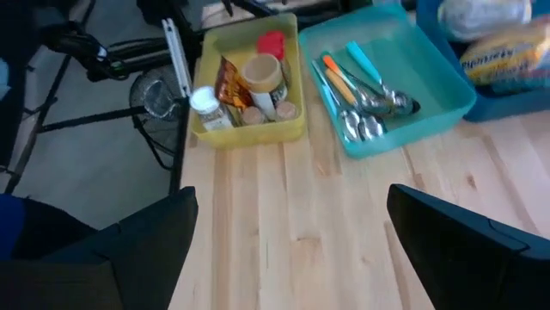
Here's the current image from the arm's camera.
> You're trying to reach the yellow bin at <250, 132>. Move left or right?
left
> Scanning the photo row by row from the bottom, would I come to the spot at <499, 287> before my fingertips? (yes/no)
yes
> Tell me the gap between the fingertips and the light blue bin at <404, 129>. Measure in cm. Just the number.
32.2
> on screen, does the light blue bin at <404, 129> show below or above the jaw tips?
above
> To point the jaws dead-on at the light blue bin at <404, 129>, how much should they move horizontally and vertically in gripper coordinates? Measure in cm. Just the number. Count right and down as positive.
16.7, 4.7
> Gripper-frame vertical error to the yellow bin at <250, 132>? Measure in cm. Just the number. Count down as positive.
6.9
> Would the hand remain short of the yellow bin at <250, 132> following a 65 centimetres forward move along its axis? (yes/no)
no
